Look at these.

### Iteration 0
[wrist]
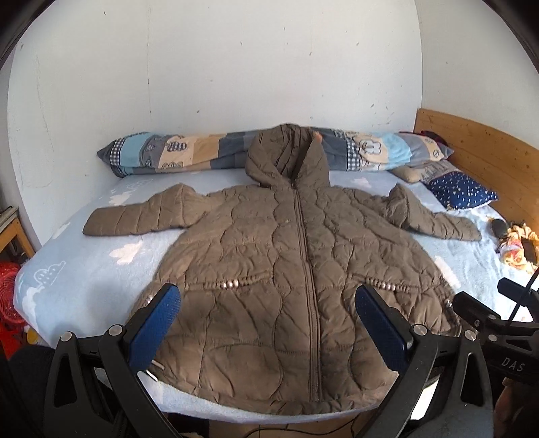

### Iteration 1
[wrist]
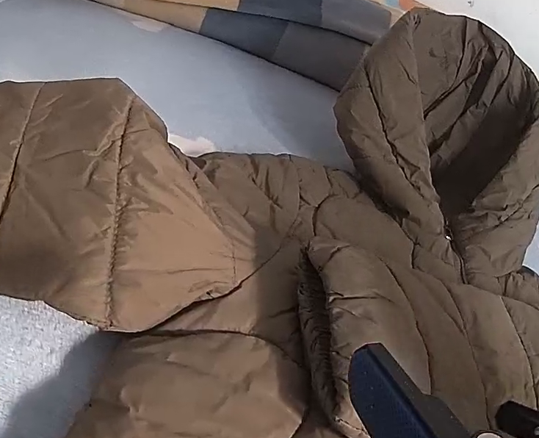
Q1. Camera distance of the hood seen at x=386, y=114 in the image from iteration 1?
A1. The depth is 427 millimetres.

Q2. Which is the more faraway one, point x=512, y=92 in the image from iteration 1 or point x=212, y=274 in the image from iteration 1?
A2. Point x=512, y=92 in the image from iteration 1, I'd say.

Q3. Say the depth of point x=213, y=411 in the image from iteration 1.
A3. About 198 millimetres.

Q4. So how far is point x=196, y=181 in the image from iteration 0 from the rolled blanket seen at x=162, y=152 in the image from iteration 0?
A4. It's about 281 millimetres.

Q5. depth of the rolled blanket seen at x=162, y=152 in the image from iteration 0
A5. I'd estimate 912 millimetres.

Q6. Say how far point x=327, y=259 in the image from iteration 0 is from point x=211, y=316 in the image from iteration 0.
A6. About 209 millimetres.

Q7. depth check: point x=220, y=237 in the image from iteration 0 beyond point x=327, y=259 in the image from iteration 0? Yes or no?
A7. yes

